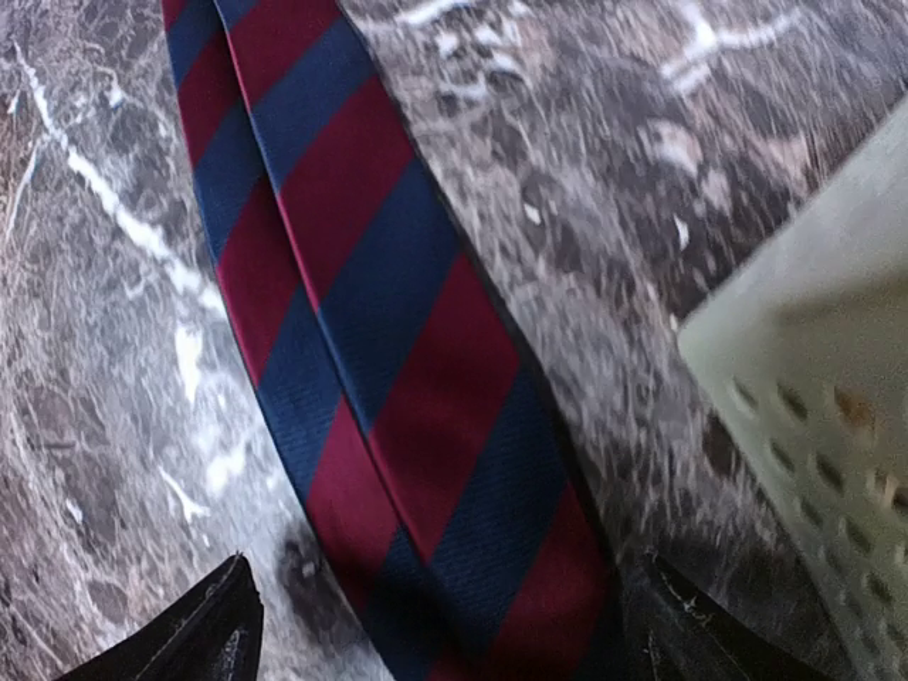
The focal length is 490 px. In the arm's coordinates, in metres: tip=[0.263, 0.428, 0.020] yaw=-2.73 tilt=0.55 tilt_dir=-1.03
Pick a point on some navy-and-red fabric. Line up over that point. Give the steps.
Navy-and-red fabric: at (407, 419)
Spot straight below the gripper: (442, 587)
Error right in the image ≈ -0.006 m
Error up in the image ≈ 0.037 m
Image right, in the arm's axes = (cos(yaw), sin(yaw)) = (cos(-2.73), sin(-2.73)) = (-0.916, -0.400)
Image up, in the arm's axes = (-sin(yaw), cos(yaw)) = (0.400, -0.916)
Move = error right × image right + error up × image up = -0.006 × (-0.916, -0.400) + 0.037 × (0.400, -0.916) = (0.020, -0.031) m
Target = tip + move = (0.263, 0.428) + (0.020, -0.031) = (0.283, 0.397) m
Distance to move = √(0.020² + (-0.031)²) = 0.037 m
Lined up to begin with (within 0.02 m)? 0.037 ≥ 0.02, so no
